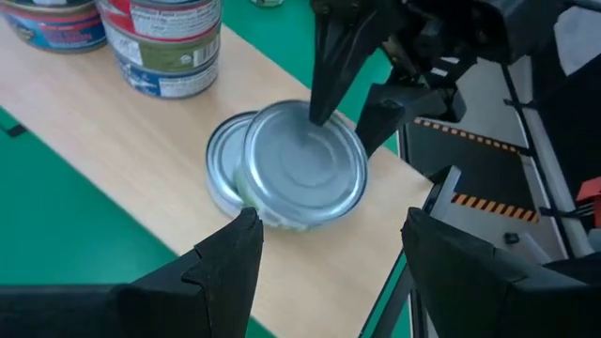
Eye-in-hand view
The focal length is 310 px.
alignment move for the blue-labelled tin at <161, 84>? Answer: left by 124 millimeters, then up by 38 millimeters
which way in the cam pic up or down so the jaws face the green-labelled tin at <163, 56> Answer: up
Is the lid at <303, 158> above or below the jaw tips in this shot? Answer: above
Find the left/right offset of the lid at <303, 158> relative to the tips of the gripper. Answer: left by 10 millimeters
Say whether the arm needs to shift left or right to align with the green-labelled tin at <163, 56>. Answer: left
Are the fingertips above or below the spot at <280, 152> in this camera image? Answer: below
